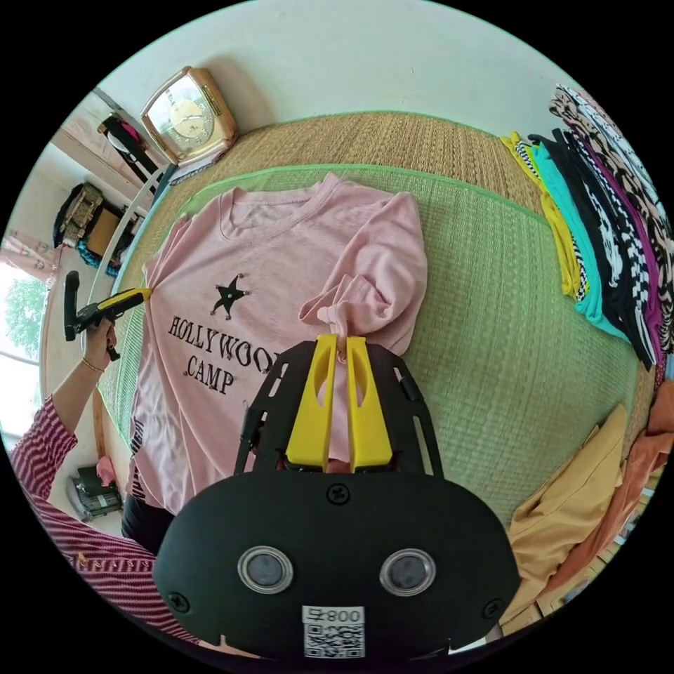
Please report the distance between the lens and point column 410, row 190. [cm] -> Roughly 21.2 centimetres.
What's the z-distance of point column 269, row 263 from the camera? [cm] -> Around 23.5 centimetres.
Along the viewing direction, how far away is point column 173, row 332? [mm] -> About 264 millimetres.
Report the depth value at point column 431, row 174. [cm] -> Looks like 20.8 centimetres.
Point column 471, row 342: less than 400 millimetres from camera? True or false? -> True.
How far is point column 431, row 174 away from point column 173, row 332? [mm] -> 479 millimetres or so.
